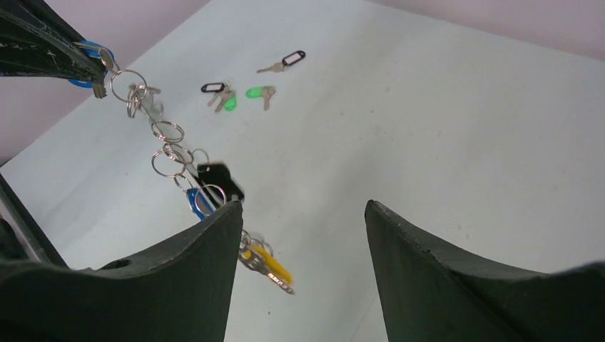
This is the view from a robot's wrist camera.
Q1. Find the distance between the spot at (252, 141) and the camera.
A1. Maybe 49.2 cm.

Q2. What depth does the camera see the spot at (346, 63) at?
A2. It's roughly 54.3 cm from the lens.

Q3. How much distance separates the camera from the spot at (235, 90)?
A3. About 55.9 cm from the camera.

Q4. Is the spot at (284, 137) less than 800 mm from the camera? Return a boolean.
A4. true

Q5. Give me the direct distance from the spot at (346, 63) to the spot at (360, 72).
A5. That's roughly 3.6 cm.

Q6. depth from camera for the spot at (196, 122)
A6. Roughly 53.6 cm.

